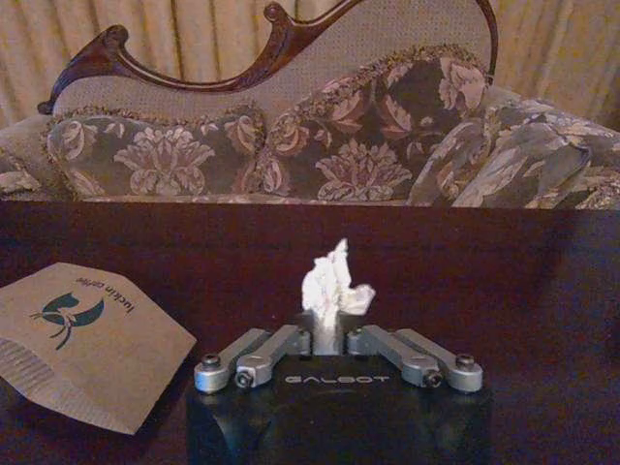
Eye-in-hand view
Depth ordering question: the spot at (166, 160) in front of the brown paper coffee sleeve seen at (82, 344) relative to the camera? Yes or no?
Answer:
no
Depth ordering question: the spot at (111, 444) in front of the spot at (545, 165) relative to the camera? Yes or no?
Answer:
yes
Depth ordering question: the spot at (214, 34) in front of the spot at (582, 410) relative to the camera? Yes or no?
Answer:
no
